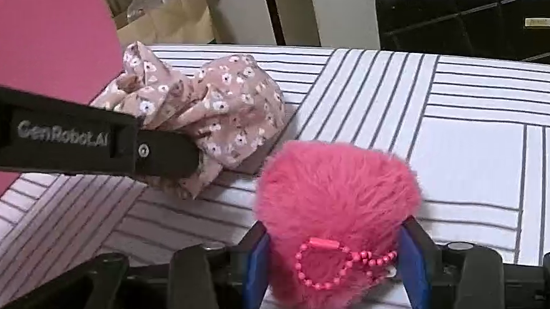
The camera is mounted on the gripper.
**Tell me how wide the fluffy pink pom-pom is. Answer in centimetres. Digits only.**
4.7

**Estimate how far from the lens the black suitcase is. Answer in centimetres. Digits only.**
69.1

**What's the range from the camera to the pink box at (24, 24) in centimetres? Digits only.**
24.2

